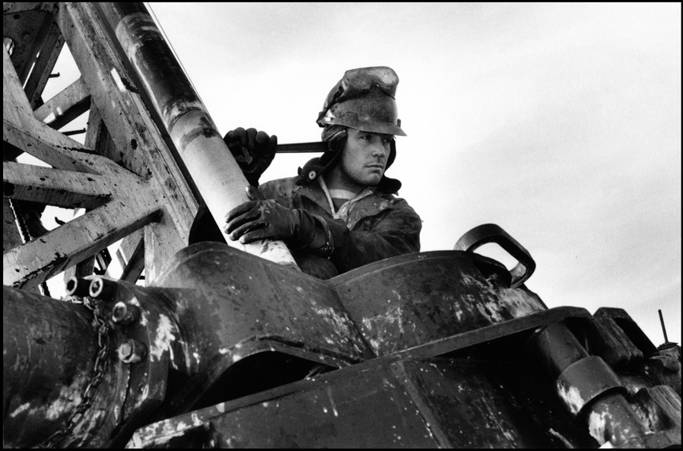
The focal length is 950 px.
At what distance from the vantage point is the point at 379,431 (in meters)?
2.62

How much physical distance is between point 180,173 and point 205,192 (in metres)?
1.74

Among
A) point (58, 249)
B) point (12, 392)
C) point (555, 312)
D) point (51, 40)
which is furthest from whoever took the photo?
point (51, 40)

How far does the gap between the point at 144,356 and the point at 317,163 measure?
106 inches

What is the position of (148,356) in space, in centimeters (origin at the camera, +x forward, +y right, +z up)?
(267, -54, -37)

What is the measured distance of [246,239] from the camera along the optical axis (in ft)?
12.7

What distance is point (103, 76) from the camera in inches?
286

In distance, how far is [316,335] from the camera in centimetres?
300

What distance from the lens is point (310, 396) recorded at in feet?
8.71

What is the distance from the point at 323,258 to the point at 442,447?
5.53 ft

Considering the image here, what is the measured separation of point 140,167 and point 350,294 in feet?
12.8

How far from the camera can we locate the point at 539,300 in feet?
12.8

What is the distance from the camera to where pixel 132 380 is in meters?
2.63

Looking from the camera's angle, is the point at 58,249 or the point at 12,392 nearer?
the point at 12,392

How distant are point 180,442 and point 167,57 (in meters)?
4.44

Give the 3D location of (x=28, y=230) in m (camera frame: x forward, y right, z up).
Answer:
(6.62, -2.18, -0.04)

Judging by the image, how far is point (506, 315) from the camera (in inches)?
136

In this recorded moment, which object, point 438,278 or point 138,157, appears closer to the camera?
point 438,278

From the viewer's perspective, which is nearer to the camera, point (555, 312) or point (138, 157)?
point (555, 312)

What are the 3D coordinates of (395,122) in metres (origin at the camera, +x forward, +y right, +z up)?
(5.28, 0.30, 0.57)

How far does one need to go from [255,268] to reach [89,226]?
3.37 m

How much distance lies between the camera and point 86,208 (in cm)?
655

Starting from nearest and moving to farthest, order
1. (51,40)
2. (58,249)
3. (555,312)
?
1. (555,312)
2. (58,249)
3. (51,40)
